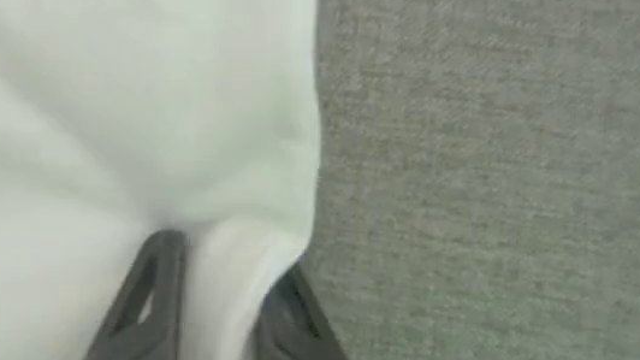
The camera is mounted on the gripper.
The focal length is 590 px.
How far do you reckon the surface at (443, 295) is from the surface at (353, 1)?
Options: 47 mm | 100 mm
47 mm

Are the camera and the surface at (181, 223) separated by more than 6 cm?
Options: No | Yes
Yes

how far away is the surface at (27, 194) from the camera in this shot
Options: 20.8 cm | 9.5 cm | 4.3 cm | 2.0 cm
9.5 cm

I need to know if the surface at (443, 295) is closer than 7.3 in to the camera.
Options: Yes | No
Yes

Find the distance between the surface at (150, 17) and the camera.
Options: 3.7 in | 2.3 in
3.7 in

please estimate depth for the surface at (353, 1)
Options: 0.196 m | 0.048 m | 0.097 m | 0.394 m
0.097 m

